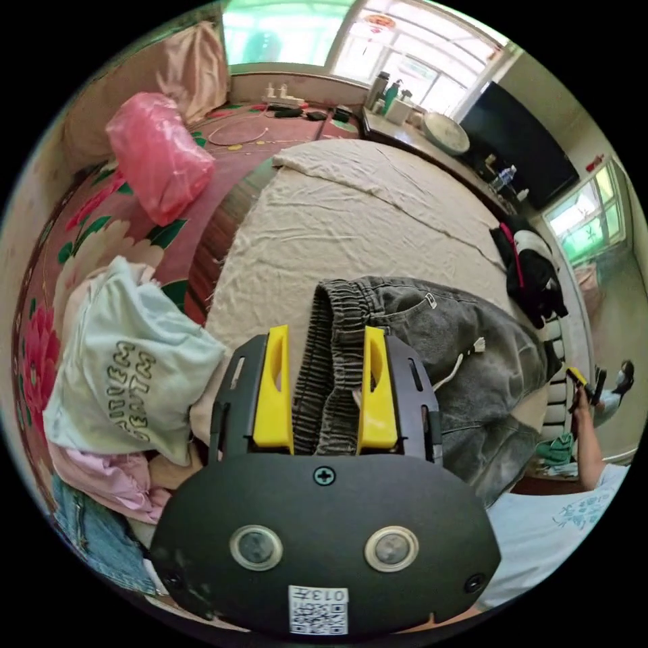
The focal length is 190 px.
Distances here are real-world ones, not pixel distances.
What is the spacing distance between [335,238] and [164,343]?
1.097ft

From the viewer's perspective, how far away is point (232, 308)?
0.865 ft

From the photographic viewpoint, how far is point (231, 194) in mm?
317

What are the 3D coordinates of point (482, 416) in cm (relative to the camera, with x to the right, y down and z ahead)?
(30.5, 17.0, 26.9)

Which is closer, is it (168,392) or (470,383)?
(168,392)

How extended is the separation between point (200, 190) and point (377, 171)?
0.534 m

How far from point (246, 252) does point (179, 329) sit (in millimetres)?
165

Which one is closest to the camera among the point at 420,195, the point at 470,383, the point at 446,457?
the point at 446,457

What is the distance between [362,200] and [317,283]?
0.904ft

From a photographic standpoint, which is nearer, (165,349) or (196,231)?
(165,349)

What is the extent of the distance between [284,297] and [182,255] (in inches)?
12.17

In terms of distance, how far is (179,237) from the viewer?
0.361 meters

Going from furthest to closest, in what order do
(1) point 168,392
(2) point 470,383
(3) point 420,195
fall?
(3) point 420,195, (2) point 470,383, (1) point 168,392

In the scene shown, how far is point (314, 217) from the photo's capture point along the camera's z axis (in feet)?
1.134

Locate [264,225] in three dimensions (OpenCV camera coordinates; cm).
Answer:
(-11.7, -19.4, 31.3)

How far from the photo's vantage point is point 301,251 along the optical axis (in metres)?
0.317

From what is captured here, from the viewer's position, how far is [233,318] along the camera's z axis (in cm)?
26.0

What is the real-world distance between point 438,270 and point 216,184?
0.672 metres

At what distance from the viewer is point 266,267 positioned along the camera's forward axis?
0.963ft

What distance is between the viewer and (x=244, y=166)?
17.90 inches

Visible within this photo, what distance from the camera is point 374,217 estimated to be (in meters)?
0.389

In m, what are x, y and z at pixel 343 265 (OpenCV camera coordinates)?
(0.031, -0.114, 0.330)

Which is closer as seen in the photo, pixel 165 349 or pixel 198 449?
pixel 165 349
